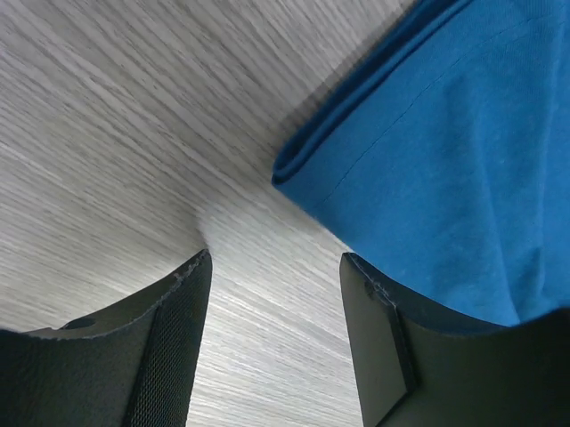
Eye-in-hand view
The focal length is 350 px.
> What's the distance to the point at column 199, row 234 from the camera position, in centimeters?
Roughly 14.6 centimeters.
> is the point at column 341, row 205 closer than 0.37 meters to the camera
Yep.
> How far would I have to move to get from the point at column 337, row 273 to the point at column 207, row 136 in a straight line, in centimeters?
Roughly 9.7 centimeters.
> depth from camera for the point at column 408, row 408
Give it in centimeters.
Roughly 7.6 centimeters.
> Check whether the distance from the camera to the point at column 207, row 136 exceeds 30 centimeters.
Nope.
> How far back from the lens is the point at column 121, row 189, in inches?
Roughly 5.0 inches.
